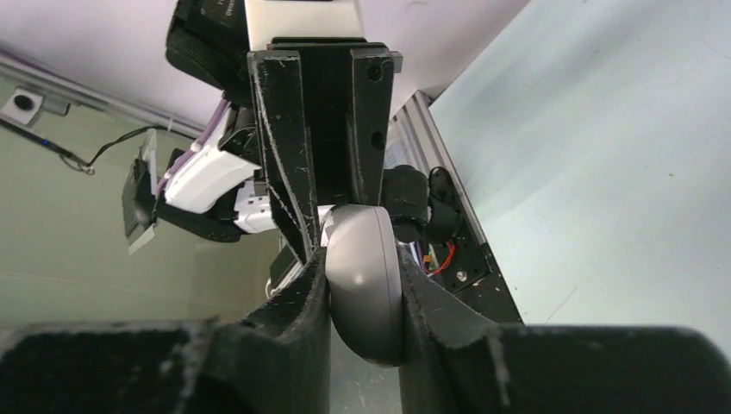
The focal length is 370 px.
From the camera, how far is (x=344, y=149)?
0.632ft

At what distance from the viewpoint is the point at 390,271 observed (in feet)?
0.340

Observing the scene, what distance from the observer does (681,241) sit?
0.335 meters

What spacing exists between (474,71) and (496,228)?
28.4 centimetres

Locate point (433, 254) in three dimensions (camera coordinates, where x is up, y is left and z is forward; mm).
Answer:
(-71, -99, 569)

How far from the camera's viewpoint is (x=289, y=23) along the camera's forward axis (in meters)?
0.180

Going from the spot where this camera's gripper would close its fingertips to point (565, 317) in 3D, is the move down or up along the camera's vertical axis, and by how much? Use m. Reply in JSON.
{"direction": "down", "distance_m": 0.100}

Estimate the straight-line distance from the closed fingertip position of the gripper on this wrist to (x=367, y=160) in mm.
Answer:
56

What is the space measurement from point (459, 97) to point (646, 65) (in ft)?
0.910

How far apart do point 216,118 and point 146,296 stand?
0.961m

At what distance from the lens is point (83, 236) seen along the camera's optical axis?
37.71 inches

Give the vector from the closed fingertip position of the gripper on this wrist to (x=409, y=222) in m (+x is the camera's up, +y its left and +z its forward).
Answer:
(0.000, -0.051, 0.316)

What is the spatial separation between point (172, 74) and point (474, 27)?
532 millimetres

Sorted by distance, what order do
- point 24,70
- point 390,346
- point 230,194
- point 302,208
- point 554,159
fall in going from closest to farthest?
1. point 390,346
2. point 302,208
3. point 554,159
4. point 230,194
5. point 24,70

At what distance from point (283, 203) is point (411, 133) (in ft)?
1.772

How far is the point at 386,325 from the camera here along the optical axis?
0.328 feet

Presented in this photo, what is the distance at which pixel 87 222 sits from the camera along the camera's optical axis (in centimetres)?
95.9

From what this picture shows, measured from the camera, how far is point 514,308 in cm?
44.6

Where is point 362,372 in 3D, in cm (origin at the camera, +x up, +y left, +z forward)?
(-27.7, 1.0, 62.7)

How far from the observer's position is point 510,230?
48.0 centimetres

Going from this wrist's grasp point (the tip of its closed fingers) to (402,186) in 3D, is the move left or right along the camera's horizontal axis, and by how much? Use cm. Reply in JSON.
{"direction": "right", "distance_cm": 4.4}

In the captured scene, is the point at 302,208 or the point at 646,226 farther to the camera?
the point at 646,226

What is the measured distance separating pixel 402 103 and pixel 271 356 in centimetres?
75.9

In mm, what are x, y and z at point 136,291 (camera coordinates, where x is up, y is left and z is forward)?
(-243, 676, 1071)

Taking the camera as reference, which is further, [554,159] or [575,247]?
[554,159]

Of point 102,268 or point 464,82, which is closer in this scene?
point 464,82

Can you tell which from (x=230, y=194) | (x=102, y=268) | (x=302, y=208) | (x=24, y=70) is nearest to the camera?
(x=302, y=208)
